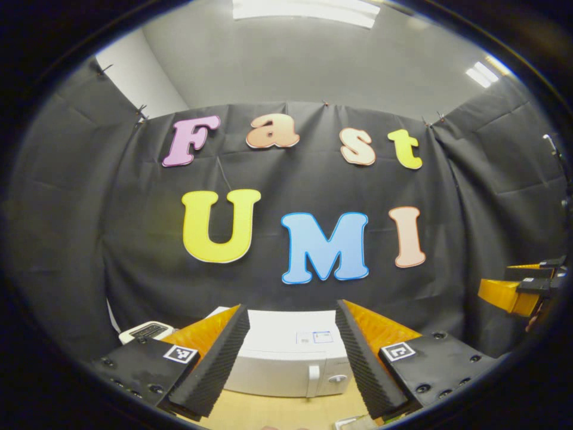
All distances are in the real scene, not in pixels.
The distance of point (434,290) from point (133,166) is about 171 centimeters.
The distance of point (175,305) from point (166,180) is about 67 centimeters.
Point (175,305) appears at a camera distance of 64 centimeters.
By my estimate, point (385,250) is 75 centimeters from the camera.
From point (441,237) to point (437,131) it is 86 centimeters.
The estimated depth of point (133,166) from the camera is 77 centimeters.
